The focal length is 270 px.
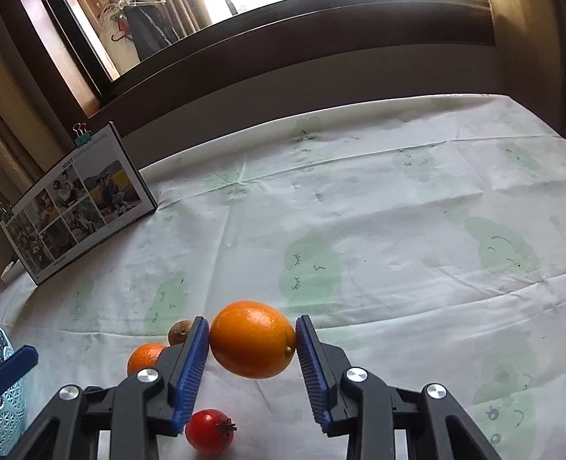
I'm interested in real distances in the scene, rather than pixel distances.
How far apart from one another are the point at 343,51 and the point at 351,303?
0.589 m

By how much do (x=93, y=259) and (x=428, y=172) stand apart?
1.405 ft

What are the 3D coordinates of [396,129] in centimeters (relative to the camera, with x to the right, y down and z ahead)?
(14.4, -12.7, 30.5)

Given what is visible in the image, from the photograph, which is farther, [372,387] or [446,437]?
[372,387]

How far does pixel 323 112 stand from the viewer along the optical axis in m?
0.353

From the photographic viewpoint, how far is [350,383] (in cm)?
7.1

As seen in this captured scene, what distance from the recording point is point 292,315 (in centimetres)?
17.4

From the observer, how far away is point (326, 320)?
6.47 inches

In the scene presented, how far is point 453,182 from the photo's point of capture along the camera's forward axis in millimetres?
215

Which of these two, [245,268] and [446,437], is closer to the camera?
[446,437]

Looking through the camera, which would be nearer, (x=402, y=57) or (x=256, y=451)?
(x=256, y=451)

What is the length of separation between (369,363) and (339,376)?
7.1 centimetres

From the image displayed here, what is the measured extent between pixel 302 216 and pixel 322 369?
17.1 centimetres

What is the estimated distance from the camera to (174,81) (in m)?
0.580

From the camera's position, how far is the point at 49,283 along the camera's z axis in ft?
1.078

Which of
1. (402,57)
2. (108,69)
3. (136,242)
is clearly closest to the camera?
(136,242)

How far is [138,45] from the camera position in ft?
3.982

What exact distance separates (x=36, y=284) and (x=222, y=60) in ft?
2.056

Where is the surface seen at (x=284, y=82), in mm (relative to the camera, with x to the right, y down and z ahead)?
(12, -348, 576)

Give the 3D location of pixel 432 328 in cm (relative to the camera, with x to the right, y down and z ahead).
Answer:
(9.0, 5.5, 13.7)

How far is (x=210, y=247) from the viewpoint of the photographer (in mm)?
250

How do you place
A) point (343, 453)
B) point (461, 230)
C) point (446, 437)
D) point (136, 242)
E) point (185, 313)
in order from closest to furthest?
point (446, 437) < point (343, 453) < point (461, 230) < point (185, 313) < point (136, 242)

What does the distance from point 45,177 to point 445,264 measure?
1.631 ft
